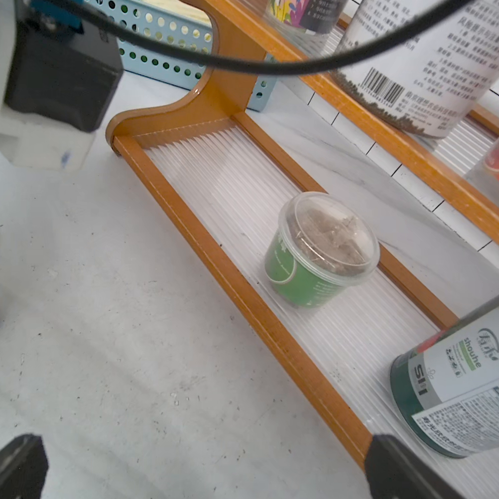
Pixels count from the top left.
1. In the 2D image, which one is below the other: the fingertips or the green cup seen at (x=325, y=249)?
The fingertips appear below the green cup seen at (x=325, y=249) in the 2D image.
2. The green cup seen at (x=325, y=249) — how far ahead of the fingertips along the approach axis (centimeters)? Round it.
16 centimeters forward.
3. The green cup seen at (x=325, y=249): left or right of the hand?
The green cup seen at (x=325, y=249)? right.
